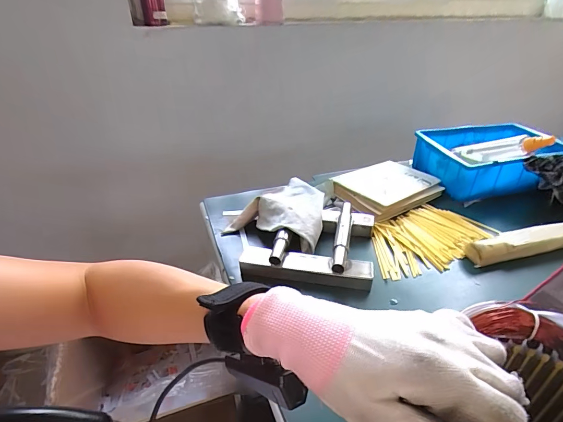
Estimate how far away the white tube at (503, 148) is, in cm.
67.6
